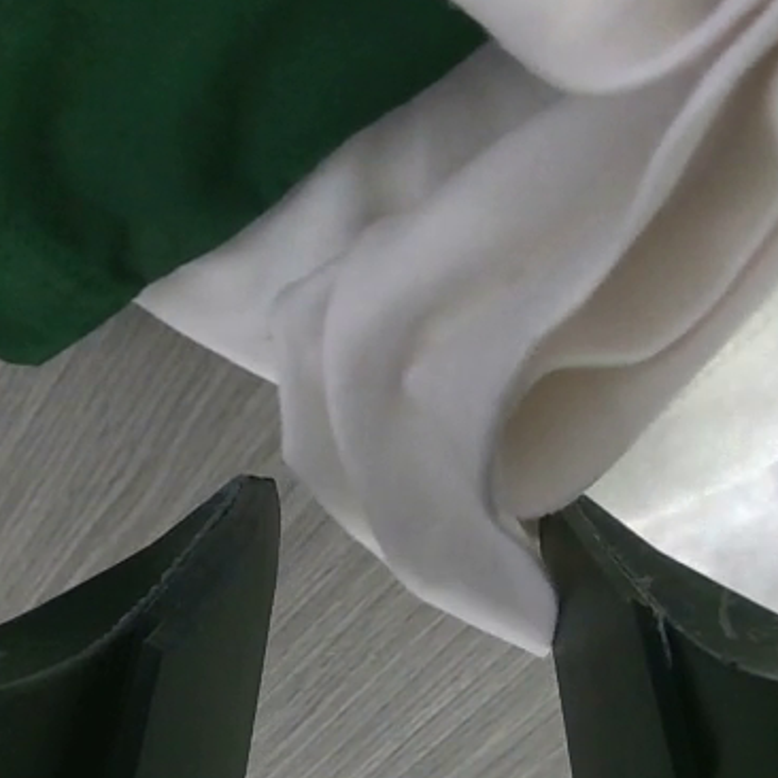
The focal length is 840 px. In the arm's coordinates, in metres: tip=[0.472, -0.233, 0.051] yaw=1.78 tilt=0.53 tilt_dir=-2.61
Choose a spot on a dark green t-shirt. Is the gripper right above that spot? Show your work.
Dark green t-shirt: pixel (37, 86)
Where the gripper would land: (406, 491)
Gap right in the image ≈ -0.064 m
Gap up in the image ≈ 0.068 m
Image right, in the arm's axes = (cos(yaw), sin(yaw)) = (cos(1.78), sin(1.78)) = (-0.208, 0.978)
Image up, in the arm's axes = (-sin(yaw), cos(yaw)) = (-0.978, -0.208)
Move = gap right × image right + gap up × image up = -0.064 × (-0.208, 0.978) + 0.068 × (-0.978, -0.208) = (-0.053, -0.077) m
New position = tip + move = (0.472, -0.233) + (-0.053, -0.077) = (0.419, -0.310) m
Length of the move = √((-0.053)² + (-0.077)²) = 0.093 m
Lined up (within 0.02 m)? 0.093 ≥ 0.02, so no
